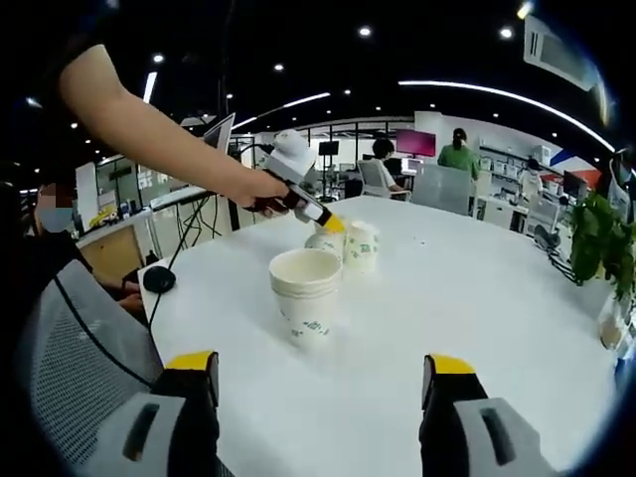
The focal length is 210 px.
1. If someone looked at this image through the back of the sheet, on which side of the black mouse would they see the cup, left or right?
left
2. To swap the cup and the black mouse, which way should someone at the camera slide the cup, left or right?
left
